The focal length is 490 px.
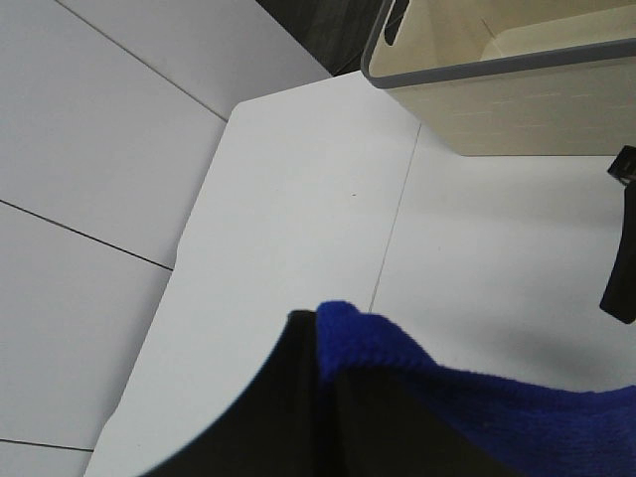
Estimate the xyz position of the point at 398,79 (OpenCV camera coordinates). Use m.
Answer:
(0.094, -0.156, 0.560)

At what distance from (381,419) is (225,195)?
1.05m

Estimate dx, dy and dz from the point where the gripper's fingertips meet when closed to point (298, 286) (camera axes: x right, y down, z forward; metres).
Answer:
(-0.029, 0.086, 0.701)

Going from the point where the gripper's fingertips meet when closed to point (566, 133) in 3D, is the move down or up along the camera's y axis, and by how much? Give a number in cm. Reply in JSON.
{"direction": "up", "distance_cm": 12.3}

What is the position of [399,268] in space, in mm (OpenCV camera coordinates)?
(119, 74, 697)

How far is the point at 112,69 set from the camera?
3.431 ft

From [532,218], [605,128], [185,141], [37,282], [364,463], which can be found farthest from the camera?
[185,141]

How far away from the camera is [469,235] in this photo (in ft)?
2.12

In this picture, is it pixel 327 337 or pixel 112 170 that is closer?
pixel 327 337

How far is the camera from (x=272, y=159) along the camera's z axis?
3.390ft

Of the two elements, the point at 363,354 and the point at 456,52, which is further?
the point at 456,52

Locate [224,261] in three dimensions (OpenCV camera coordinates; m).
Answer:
(-0.187, 0.091, 0.996)

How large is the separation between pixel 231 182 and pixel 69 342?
0.46 metres

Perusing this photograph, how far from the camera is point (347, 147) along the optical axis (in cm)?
88.7

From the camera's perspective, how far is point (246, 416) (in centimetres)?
7.3

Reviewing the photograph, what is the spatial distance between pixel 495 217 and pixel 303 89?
57.7cm

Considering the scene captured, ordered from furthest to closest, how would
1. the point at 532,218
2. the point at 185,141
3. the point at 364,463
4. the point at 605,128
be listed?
1. the point at 185,141
2. the point at 532,218
3. the point at 605,128
4. the point at 364,463

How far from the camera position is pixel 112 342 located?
1042 millimetres

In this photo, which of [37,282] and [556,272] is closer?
[556,272]

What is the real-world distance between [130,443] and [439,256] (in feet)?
2.31

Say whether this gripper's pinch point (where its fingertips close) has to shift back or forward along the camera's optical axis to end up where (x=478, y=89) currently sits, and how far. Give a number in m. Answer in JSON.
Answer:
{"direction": "forward", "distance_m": 0.393}

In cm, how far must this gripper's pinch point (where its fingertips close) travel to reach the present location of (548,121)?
50.0

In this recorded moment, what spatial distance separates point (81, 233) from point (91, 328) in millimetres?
197

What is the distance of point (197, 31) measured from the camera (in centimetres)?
120.1

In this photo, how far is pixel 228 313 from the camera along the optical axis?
0.92 metres

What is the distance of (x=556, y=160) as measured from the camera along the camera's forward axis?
610mm

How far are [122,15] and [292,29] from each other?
1.74m
